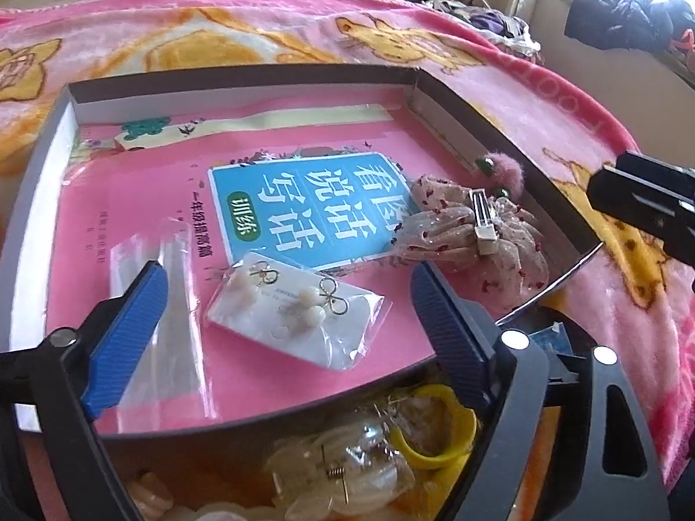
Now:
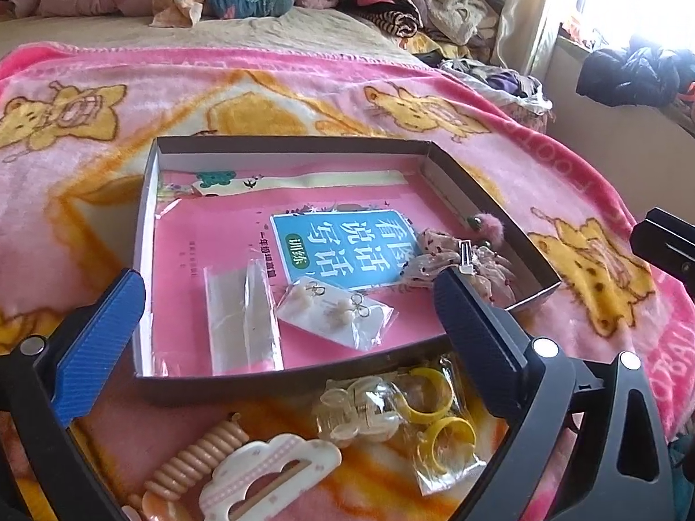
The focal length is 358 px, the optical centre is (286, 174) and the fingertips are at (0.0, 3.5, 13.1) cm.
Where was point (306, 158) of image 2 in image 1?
[261, 94]
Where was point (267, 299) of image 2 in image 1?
[187, 295]
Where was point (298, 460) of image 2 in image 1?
out of view
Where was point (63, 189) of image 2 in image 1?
out of view
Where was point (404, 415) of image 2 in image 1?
[404, 461]
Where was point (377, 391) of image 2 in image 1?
[362, 442]
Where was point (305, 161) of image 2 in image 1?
[260, 97]
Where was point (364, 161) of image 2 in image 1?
[336, 94]
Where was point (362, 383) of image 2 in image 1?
[335, 437]
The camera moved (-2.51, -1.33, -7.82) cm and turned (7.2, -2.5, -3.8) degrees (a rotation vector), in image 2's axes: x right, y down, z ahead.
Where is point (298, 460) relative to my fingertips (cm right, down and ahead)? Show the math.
Same point in image 1: out of view, so can't triangulate
Estimated depth ≈ 12.5 cm
Right of the camera ≈ 0.6 cm
Down from the camera ≈ 13.2 cm
From the fingertips = (right, down, depth) - fingertips = (0.6, 13.2, 12.5) - (0.0, 3.5, 13.1) = (0.6, 9.7, -0.6) cm
Between the fingers? no
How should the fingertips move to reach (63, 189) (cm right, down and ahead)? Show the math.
Same point in image 1: out of view, so can't triangulate
Estimated depth ≈ 28.1 cm
Right of the camera ≈ -20.4 cm
Down from the camera ≈ 1.4 cm
From the fingertips = (right, down, depth) - fingertips = (-20.4, 1.4, 28.1) - (0.0, 3.5, 13.1) = (-20.4, -2.1, 15.0) cm
Between the fingers? no
